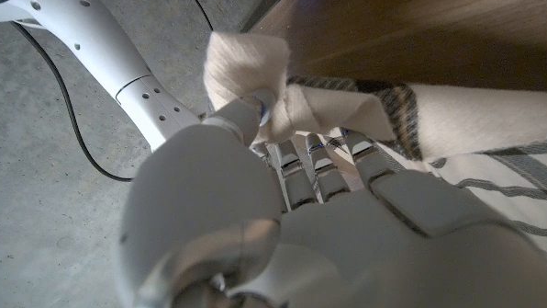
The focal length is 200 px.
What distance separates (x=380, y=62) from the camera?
0.963ft

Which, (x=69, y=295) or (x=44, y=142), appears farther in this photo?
(x=69, y=295)

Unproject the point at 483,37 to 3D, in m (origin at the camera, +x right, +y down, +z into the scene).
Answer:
(0.204, -0.104, 0.195)

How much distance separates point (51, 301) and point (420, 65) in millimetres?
1618

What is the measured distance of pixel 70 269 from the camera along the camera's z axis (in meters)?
0.978

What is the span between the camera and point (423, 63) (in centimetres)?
25.5

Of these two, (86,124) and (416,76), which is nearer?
(416,76)

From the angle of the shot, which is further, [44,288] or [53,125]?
[44,288]

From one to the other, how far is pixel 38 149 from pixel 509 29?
4.213ft

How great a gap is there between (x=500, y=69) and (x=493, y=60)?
13mm

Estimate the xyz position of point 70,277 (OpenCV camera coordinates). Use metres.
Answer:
(-0.971, 0.541, 0.988)

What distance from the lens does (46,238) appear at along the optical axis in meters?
0.900

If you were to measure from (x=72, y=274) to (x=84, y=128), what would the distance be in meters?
0.666

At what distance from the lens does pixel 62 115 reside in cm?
81.1

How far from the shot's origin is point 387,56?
0.277 metres

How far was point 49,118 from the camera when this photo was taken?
0.794 metres

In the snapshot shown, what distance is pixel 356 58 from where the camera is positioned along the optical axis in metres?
0.314

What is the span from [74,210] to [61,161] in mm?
212

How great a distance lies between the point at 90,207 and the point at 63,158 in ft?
0.744

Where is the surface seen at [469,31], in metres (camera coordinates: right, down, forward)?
(0.193, -0.110, 0.199)

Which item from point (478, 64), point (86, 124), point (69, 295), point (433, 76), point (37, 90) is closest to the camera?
point (478, 64)

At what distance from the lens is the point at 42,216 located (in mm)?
872

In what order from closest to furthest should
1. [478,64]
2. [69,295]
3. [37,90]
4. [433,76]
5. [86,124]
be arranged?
[478,64] → [433,76] → [37,90] → [86,124] → [69,295]
